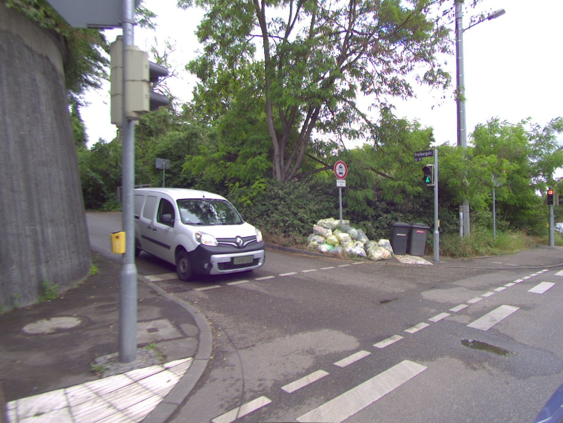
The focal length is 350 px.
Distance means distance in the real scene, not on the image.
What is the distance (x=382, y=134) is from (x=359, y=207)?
8.66ft

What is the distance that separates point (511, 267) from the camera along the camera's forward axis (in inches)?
378

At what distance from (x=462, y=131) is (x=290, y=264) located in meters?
9.30

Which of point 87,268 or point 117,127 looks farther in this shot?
point 117,127

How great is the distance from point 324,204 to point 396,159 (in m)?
2.86

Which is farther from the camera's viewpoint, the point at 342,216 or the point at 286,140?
the point at 286,140

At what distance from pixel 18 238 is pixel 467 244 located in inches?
504

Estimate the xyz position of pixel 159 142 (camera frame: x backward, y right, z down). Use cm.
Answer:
(-2198, -753, -410)

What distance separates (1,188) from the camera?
194 inches

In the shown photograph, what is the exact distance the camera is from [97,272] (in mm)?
6881

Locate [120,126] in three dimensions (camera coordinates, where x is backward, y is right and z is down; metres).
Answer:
(-32.44, -14.69, -7.49)

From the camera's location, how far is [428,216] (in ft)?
42.8

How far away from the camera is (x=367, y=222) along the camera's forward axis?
1206cm

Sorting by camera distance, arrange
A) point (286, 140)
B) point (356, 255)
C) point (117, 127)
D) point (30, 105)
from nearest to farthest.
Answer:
point (30, 105) → point (356, 255) → point (286, 140) → point (117, 127)

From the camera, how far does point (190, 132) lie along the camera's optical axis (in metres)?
20.2

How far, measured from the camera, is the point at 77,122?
132 ft

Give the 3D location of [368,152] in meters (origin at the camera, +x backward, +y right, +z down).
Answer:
(-11.84, 3.00, -1.94)

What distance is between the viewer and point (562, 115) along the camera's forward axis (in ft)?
53.4

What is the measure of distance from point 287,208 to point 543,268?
7824mm

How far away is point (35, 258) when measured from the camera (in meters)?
5.22

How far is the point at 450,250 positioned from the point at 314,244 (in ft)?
16.0

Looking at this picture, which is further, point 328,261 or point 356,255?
point 356,255

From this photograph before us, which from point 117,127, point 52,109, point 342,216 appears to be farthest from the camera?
point 117,127
